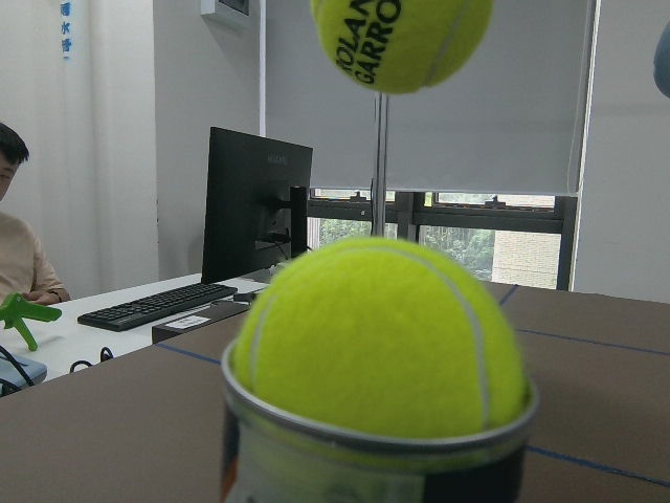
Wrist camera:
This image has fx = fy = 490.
Question: what depth is the spot at pixel [146, 68] at
(Unit: centimetres) Reply in plain English.
Answer: Roughly 220 cm.

Question: Measure how far the spot at pixel [114, 381] and the spot at pixel [146, 68] are from each other. (Unit: centimetres) Reply in plain English.
Answer: It's about 197 cm.

Question: Give me the depth of the spot at pixel [515, 137]. (Unit: centimetres) Reply in plain English.
Answer: 235 cm or so.

Question: Which is the more distant of the spot at pixel [94, 72] and the spot at pixel [114, 381]? Reply in plain English.
Answer: Farther: the spot at pixel [94, 72]

Question: Estimate the camera's range to the spot at pixel [622, 361]. (Unit: centimetres) Reply in plain English.
Answer: The depth is 72 cm.

Question: How far into the scene is the spot at pixel [5, 447], counting from the camera? (Unit: centimetres) Reply in plain English.
Answer: Approximately 45 cm.

